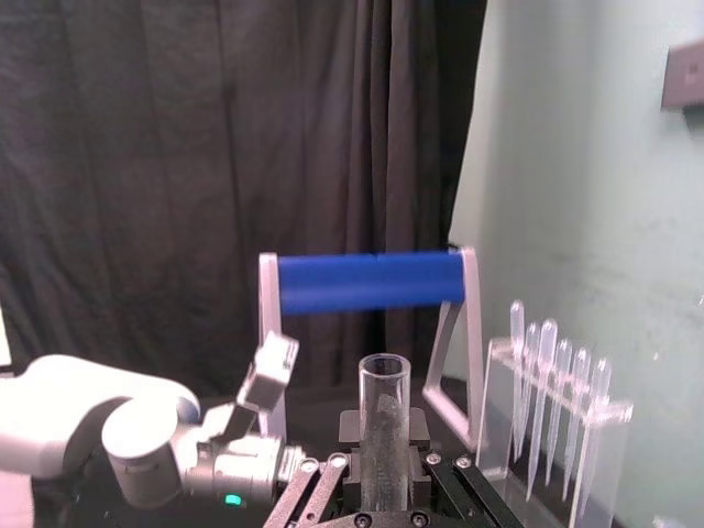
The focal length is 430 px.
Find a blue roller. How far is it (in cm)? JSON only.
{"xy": [341, 283], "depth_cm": 56.3}
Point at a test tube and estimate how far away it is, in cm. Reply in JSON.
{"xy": [392, 420], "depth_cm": 14.6}
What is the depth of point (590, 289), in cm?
87.1
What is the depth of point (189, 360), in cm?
131.6
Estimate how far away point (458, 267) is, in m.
0.61
